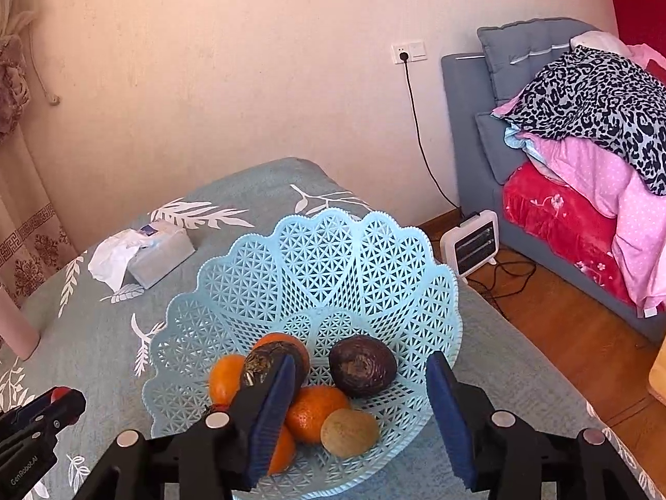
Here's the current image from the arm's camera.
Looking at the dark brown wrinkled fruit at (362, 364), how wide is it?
39mm or so.

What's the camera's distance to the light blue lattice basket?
I'd estimate 260mm.

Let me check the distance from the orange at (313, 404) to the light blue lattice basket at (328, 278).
Roughly 121mm.

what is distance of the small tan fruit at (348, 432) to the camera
136mm from the camera.

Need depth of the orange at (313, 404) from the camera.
Depth: 159mm.

